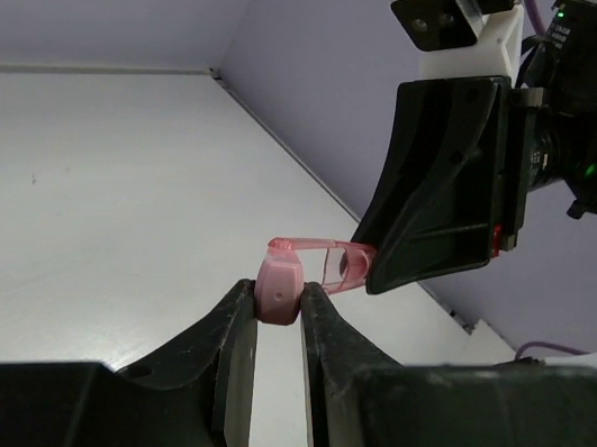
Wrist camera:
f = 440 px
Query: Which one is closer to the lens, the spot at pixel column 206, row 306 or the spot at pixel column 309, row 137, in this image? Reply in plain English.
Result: The nearer to the camera, of the spot at pixel column 206, row 306 and the spot at pixel column 309, row 137, is the spot at pixel column 206, row 306.
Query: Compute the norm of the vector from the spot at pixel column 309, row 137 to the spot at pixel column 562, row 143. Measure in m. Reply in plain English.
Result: As the crow flies, the spot at pixel column 309, row 137 to the spot at pixel column 562, row 143 is 0.628 m.
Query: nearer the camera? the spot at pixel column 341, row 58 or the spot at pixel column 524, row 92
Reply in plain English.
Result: Comparing the spot at pixel column 341, row 58 with the spot at pixel column 524, row 92, the nearer to the camera is the spot at pixel column 524, row 92.
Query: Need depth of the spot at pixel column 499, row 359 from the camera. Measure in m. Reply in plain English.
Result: The depth of the spot at pixel column 499, row 359 is 0.719 m.
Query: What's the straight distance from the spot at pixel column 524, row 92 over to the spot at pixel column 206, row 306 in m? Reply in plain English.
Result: A straight line from the spot at pixel column 524, row 92 to the spot at pixel column 206, row 306 would be 0.376 m long.
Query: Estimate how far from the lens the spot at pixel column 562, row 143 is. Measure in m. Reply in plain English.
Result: Measured from the camera, the spot at pixel column 562, row 143 is 0.280 m away.
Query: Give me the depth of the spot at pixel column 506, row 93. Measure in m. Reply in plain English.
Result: In this image, the depth of the spot at pixel column 506, row 93 is roughly 0.225 m.
